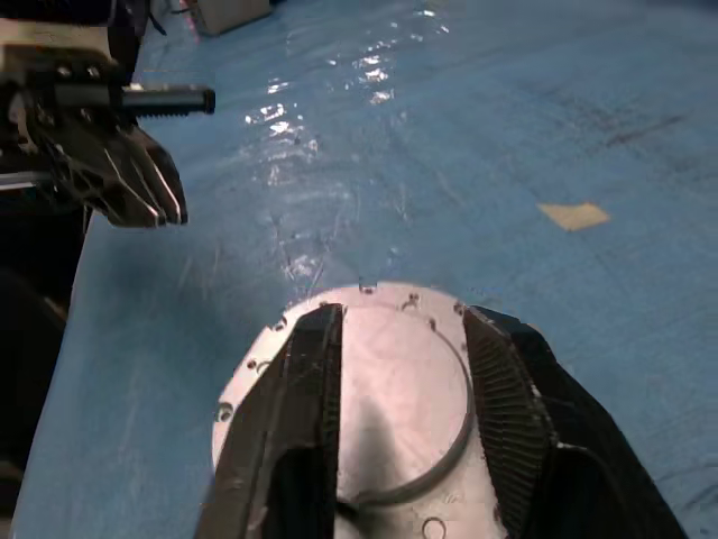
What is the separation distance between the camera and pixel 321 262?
239mm

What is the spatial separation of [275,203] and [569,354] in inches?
7.66

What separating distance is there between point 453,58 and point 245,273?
0.29 meters

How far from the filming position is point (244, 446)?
61 millimetres

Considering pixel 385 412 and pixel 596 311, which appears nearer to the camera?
pixel 385 412

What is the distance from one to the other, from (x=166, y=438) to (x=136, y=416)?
0.86 inches

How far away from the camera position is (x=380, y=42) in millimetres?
468

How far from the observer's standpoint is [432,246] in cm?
22.9

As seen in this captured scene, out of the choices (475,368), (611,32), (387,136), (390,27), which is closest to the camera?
(475,368)

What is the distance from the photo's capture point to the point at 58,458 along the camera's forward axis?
0.18m

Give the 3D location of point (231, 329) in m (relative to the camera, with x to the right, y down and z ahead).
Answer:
(-0.061, 0.029, 0.218)

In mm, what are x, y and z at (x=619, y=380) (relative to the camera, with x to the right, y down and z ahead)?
(96, 40, 159)

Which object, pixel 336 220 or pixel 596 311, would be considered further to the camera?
pixel 336 220

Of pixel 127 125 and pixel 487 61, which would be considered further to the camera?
pixel 487 61

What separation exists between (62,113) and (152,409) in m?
0.13

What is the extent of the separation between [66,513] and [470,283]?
190 millimetres

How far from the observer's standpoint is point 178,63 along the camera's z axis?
567 millimetres

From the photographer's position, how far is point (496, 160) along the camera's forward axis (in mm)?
274

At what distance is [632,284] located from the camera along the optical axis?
0.19 metres

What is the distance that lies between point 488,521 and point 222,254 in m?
0.21

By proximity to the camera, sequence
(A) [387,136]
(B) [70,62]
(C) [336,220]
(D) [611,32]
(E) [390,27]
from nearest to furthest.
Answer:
(B) [70,62]
(C) [336,220]
(A) [387,136]
(D) [611,32]
(E) [390,27]

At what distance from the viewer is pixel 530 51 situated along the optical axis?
38.5cm

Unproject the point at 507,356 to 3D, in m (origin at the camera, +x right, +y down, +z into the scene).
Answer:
(0.027, 0.015, 0.077)
